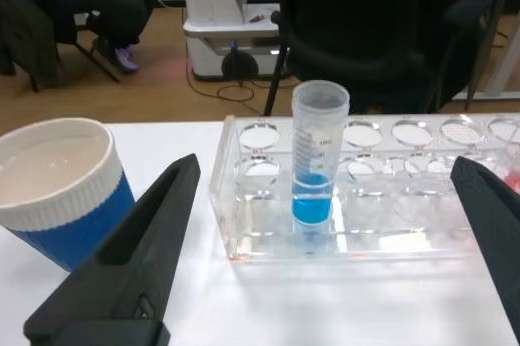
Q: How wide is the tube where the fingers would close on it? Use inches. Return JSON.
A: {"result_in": 1}
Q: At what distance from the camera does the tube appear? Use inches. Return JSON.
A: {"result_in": 7}
